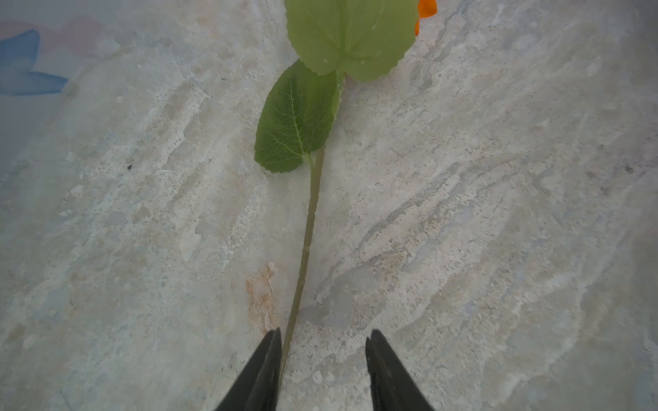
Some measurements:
How much farther from the camera is the surface at (55, 41) than the surface at (345, 305)? Answer: 5.7 centimetres
I'm trying to tell which is farther from the camera, the surface at (385, 140) or the surface at (238, 313). Answer: the surface at (385, 140)
How far are the leaf @ (350, 35) and the surface at (238, 313) from each other? Answer: 16.5 centimetres
Tell me the distance from the viewpoint to the leaf @ (350, 35). Answer: 12.7 centimetres
Let me know the depth of the surface at (221, 335). Answer: 13.9 centimetres
Can you measure the surface at (287, 315) to the surface at (221, 335)? Answer: 4.1 centimetres
Camera-to-surface at (226, 314) range? Answer: 14.2 centimetres
